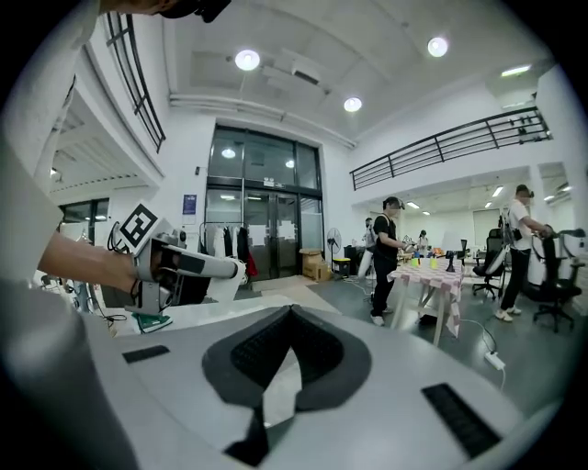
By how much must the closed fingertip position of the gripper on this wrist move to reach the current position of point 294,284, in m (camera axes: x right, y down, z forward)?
(0.033, 1.046, 3.163)

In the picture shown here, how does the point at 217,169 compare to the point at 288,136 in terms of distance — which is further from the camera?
the point at 288,136

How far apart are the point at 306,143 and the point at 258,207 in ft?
9.447

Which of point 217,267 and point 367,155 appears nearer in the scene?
point 217,267

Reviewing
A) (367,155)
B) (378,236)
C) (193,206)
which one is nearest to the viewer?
(378,236)

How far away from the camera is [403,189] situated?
3.015 m

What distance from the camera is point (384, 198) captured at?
3.764 m

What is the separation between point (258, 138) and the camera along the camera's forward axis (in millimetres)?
3595

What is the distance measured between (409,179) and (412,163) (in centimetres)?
53.2

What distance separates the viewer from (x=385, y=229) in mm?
1525

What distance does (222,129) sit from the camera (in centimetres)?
311.7

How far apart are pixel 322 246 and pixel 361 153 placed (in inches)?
145.08

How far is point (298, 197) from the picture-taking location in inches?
158.07

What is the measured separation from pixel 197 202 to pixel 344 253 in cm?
412.8

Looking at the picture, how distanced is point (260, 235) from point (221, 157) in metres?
2.371

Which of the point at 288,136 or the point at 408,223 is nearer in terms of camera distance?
the point at 288,136

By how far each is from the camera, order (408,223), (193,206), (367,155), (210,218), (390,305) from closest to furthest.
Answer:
(390,305), (193,206), (210,218), (367,155), (408,223)

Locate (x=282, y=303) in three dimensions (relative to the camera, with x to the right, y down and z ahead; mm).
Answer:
(-58, 343, 697)

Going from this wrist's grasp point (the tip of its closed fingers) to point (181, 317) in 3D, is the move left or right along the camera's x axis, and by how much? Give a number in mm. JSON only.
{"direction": "left", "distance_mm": 500}

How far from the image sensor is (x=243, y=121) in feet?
10.075

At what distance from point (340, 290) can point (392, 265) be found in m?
1.421

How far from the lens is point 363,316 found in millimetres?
1655

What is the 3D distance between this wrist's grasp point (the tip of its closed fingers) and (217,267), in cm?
11.2

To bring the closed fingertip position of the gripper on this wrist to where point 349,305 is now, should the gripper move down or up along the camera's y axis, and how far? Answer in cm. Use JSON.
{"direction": "down", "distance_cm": 101.8}

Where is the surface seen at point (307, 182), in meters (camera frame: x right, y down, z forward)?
(0.450, -1.835, 4.288)

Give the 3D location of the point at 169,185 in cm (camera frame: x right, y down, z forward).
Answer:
(-269.1, -115.4, 231.6)

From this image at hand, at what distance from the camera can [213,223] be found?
9.815 feet
